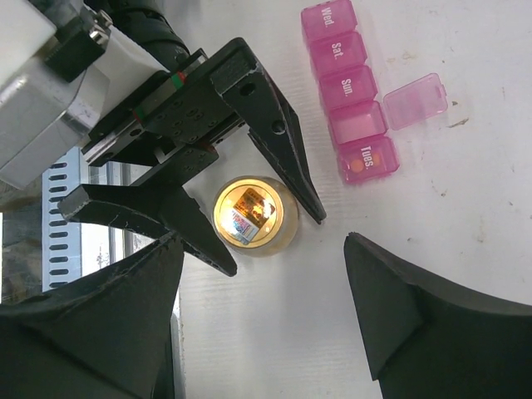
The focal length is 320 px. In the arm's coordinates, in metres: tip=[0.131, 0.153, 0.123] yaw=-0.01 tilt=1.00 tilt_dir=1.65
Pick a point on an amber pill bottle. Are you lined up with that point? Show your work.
Amber pill bottle: pixel (253, 215)
Where the gripper would land if lowered vertically: (268, 240)
Offset right in the picture: about -0.007 m
Offset up in the picture: about 0.012 m
Picture right, in the arm's axes = (cos(yaw), sin(yaw)) = (cos(-0.01), sin(-0.01)) = (1.000, -0.010)
Picture up, in the arm's axes = (-sin(yaw), cos(yaw)) = (0.010, 1.000)
Move = offset right * picture right + offset up * picture up = -0.007 * (1.000, -0.010) + 0.012 * (0.010, 1.000) = (-0.007, 0.012) m
New position = tip + move = (0.131, 0.153) + (-0.007, 0.012) = (0.124, 0.165) m
Distance to move = sqrt((-0.007)^2 + 0.012^2) = 0.014 m
Lined up (within 0.02 m)? 0.014 < 0.02, so yes
